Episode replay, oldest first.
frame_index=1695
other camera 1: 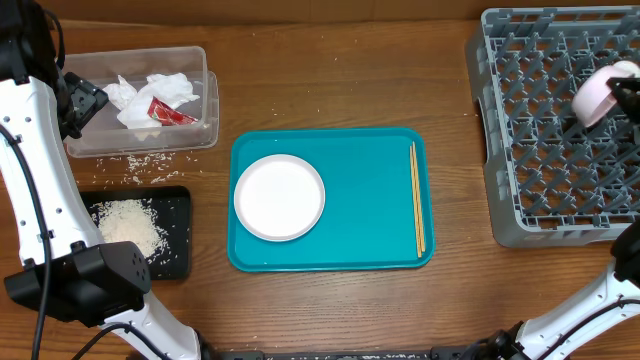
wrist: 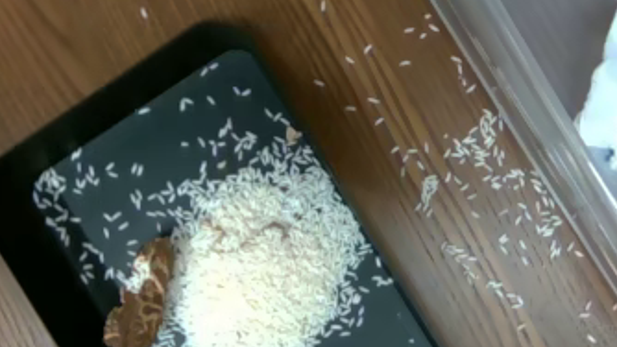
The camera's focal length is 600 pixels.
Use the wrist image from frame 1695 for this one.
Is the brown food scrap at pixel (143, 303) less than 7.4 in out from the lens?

nope

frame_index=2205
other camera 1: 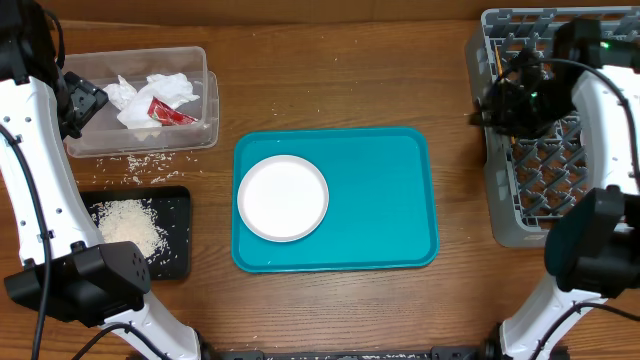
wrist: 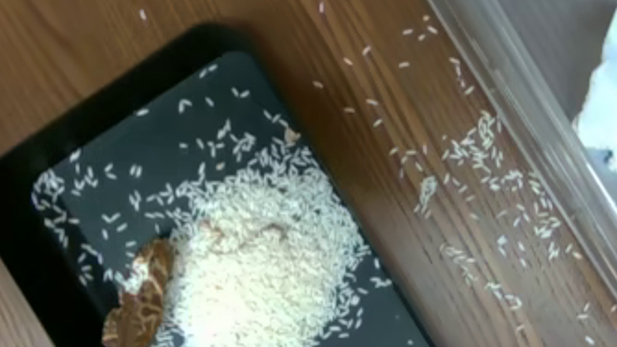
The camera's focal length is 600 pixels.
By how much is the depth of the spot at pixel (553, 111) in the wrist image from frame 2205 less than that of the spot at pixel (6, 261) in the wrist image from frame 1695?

4.4 in

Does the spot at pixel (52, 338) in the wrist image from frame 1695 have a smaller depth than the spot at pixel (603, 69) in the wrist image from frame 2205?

nope

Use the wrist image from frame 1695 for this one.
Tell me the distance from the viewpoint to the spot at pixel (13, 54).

15.0 in

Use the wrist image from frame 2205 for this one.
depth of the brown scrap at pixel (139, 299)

13.9 in

